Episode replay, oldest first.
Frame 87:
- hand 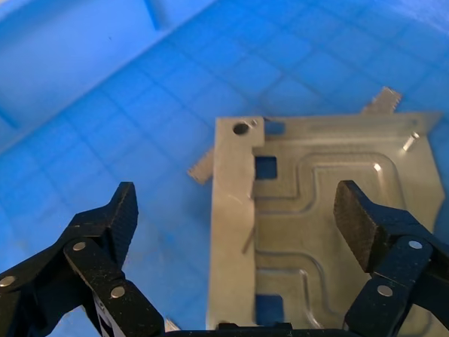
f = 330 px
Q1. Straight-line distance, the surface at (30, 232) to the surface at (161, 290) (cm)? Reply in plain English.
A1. The distance is about 10.1 cm.

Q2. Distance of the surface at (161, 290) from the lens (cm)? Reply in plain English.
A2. Estimated at 18.1 cm.

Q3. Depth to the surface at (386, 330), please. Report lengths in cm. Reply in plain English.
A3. The surface at (386, 330) sits about 7.5 cm away.

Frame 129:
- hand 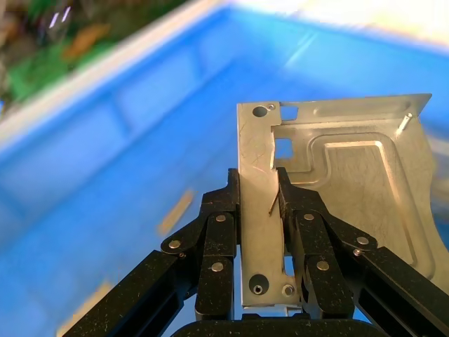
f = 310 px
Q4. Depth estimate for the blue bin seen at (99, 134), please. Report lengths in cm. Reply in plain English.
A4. Depth: 35.5 cm.

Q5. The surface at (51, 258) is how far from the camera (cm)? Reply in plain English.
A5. Maybe 29.7 cm.

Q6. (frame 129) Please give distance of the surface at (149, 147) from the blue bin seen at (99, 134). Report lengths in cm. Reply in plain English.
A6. About 5.8 cm.

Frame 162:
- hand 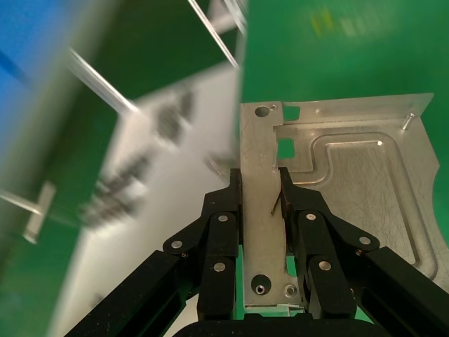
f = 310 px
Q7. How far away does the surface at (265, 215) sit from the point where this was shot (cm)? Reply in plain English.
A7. It's roughly 14.9 cm from the lens.

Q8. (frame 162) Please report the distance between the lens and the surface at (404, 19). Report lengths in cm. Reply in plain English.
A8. About 42.0 cm.

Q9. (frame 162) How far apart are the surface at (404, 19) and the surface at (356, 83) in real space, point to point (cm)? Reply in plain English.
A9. I'd say 12.4 cm.

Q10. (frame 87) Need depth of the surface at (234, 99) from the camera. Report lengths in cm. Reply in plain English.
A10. Depth: 24.6 cm.

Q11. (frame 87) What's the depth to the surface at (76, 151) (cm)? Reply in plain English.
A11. Looks like 24.1 cm.

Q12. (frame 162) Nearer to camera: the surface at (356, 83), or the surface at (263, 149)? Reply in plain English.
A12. The surface at (263, 149) is closest.

